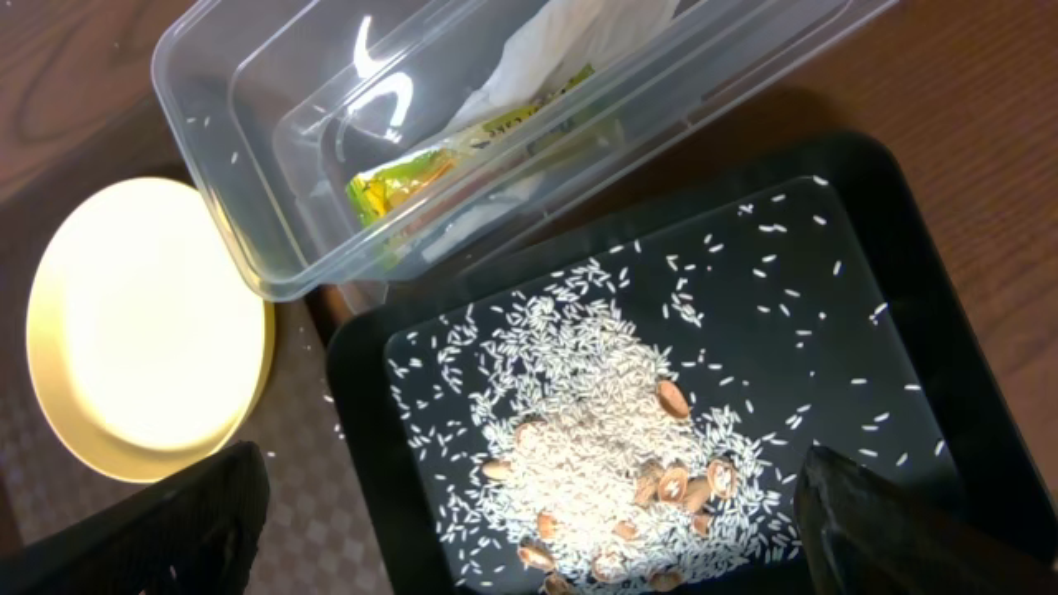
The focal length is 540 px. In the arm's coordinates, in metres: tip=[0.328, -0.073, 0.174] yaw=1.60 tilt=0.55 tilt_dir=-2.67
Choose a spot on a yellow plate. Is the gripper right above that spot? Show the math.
Yellow plate: pixel (149, 321)
Going straight down, the gripper lands at: (617, 385)
Gap right in the picture ≈ -0.299 m
Gap up in the picture ≈ 0.032 m
Picture right, in the arm's axes = (cos(yaw), sin(yaw)) = (cos(1.60), sin(1.60)) = (-0.029, 1.000)
Picture up, in the arm's axes = (-sin(yaw), cos(yaw)) = (-1.000, -0.029)
Move = gap right * picture right + gap up * picture up = -0.299 * (-0.029, 1.000) + 0.032 * (-1.000, -0.029) = (-0.023, -0.300) m
Goal = tip + move = (0.328, -0.073) + (-0.023, -0.300) = (0.305, -0.373) m
Length of the move = sqrt((-0.023)^2 + (-0.300)^2) = 0.301 m
Lined up (within 0.02 m)? 0.301 >= 0.02, so no
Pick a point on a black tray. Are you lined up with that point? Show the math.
Black tray: pixel (1004, 506)
Going straight down, the gripper lands at: (617, 385)
Gap right in the picture ≈ 0.154 m
Gap up in the picture ≈ -0.043 m
Picture right, in the arm's axes = (cos(yaw), sin(yaw)) = (cos(1.60), sin(1.60)) = (-0.029, 1.000)
Picture up, in the arm's axes = (-sin(yaw), cos(yaw)) = (-1.000, -0.029)
Move = gap right * picture right + gap up * picture up = 0.154 * (-0.029, 1.000) + (-0.043) * (-1.000, -0.029) = (0.039, 0.155) m
Goal = tip + move = (0.328, -0.073) + (0.039, 0.155) = (0.367, 0.082) m
Length of the move = sqrt(0.039^2 + 0.155^2) = 0.160 m
Lined up (within 0.02 m)? 0.160 >= 0.02, so no
